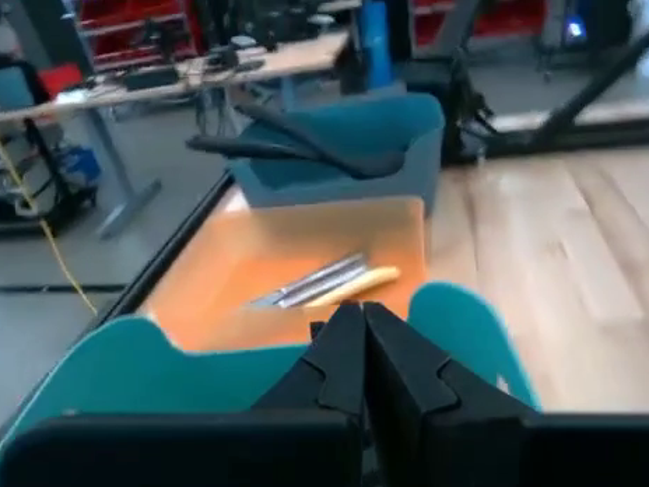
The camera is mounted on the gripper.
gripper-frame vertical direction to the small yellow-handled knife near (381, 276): Down.
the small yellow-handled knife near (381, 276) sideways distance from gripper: Right by 5.3 centimetres.
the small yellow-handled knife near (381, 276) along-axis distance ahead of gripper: 35.1 centimetres.
